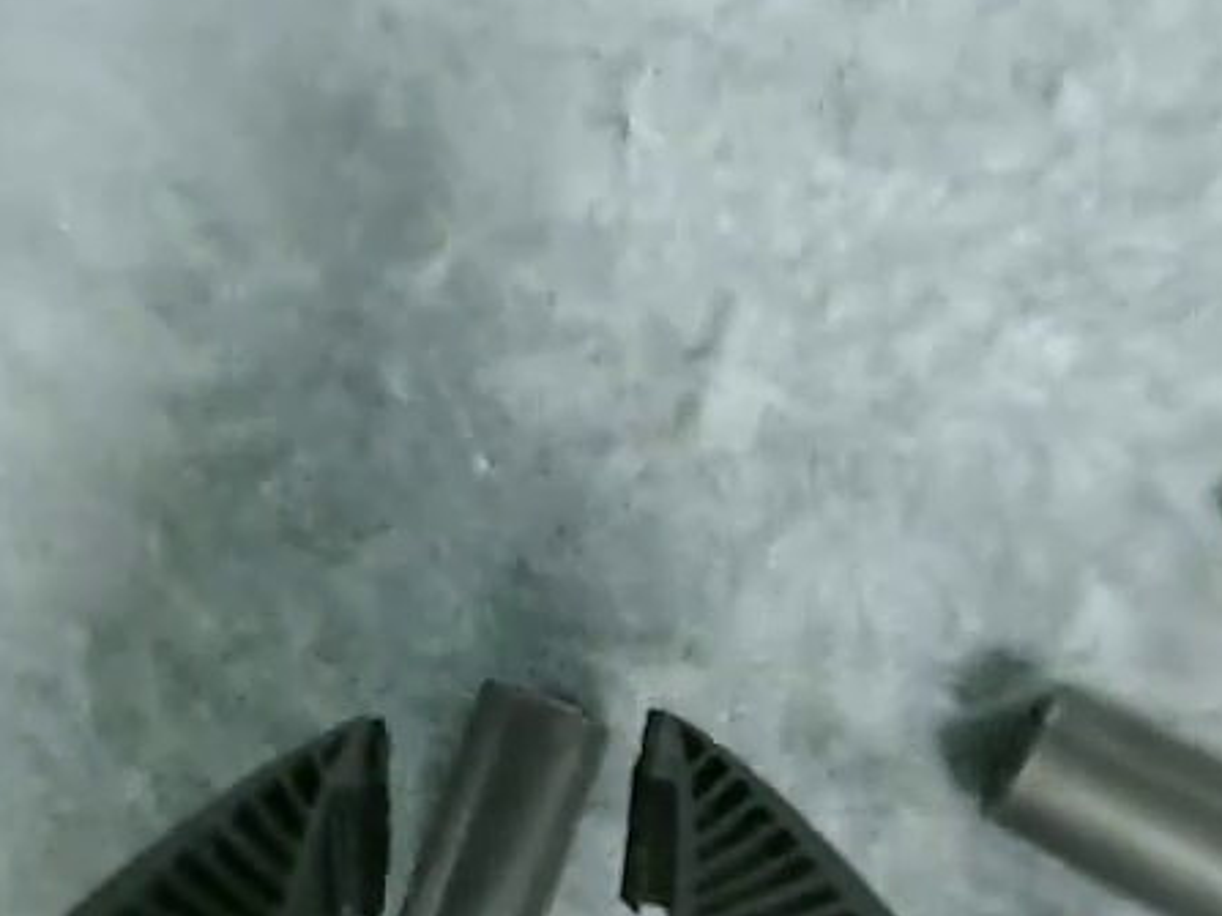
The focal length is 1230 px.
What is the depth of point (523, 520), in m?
0.17
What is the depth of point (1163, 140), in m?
0.17
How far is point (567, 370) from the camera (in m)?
0.18
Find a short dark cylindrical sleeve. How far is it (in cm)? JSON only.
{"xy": [498, 832], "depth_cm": 15.1}
